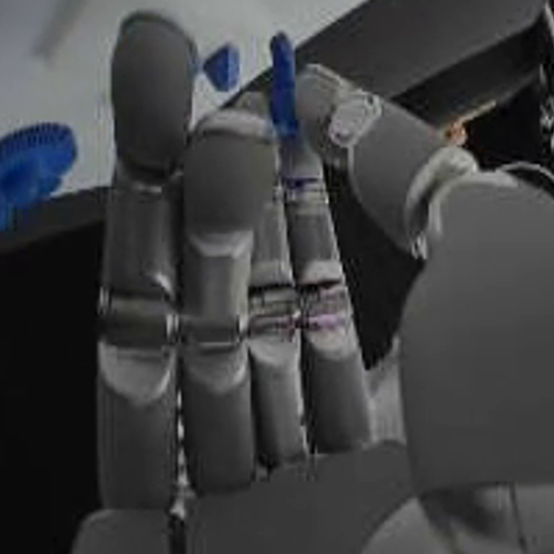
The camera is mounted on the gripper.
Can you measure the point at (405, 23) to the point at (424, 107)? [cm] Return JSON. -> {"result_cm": 113.1}
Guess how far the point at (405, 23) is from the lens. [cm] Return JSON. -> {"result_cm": 31.3}
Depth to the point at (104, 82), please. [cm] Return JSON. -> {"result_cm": 19.2}
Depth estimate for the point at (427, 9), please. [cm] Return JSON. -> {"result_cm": 29.4}
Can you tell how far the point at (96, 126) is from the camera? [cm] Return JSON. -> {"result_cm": 23.4}
